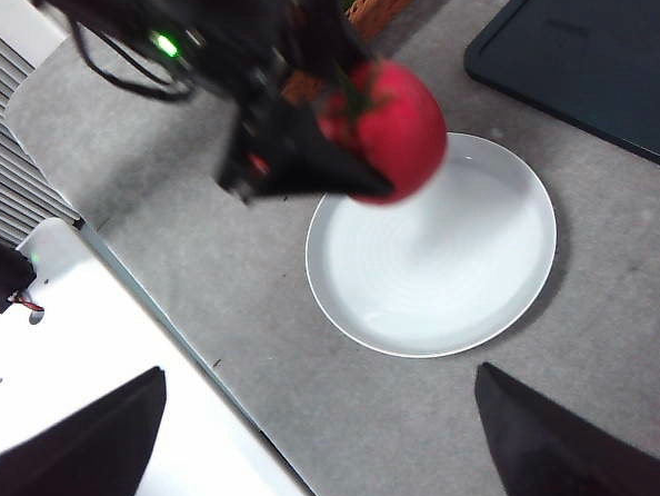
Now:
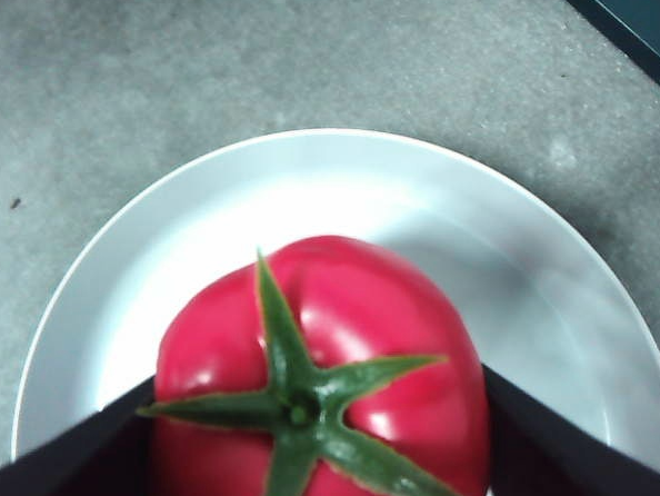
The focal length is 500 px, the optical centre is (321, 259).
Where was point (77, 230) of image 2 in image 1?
[313, 201]
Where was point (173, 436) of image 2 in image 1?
on the gripper
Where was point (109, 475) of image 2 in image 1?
on the gripper
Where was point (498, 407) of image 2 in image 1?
on the gripper
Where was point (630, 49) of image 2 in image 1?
[514, 96]
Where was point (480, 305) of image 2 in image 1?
[476, 184]
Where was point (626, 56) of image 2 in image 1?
[514, 99]
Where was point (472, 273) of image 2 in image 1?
[471, 174]
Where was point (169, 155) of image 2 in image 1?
hidden
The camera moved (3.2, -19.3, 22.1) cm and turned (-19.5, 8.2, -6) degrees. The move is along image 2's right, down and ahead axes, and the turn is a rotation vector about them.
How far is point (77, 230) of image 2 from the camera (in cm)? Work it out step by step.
In image 1: (313, 201)
Lens distortion: small
Corrected for the turn = (313, 201) rotated by (19.5, -8.2, 6) degrees = (252, 7)
Parallax in y = 7 - 230 = -223 px
Pixels from centre = 7 - 259 = -252 px
Depth = (focal length · move down - pixels from centre · move ahead) / parallax = (500 · (-19.3) - (-252) · 22.1) / (-223) = (-9650 - (-5569.2)) / (-223) = -4080.8 / (-223) = 18.3 cm
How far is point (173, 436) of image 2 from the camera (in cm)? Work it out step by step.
In image 1: it moves with the camera, so can't triangulate
Estimated depth ≈ 8.9 cm
